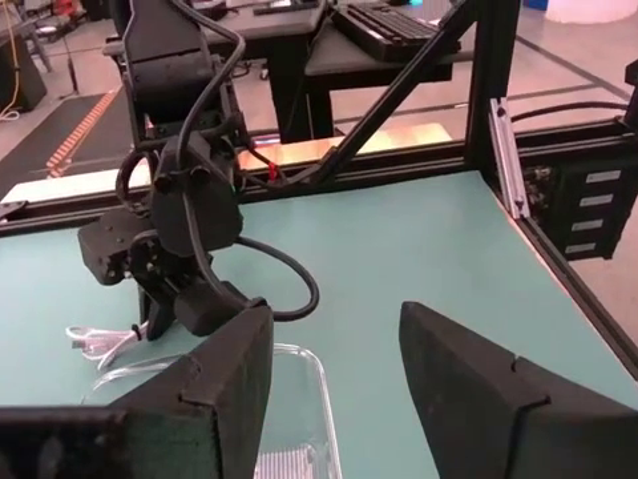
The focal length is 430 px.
**Question:** What distance separates the surface at (322, 144) from the camera? In cm, please. Just the number.
**Answer:** 72.6

**Question:** Give me the depth of the surface at (311, 176). In cm, please. Just the number.
**Answer:** 60.1

**Question:** From where this photo was taken, how far away is the surface at (487, 52)? In cm, please. Just the number.
**Answer:** 50.8

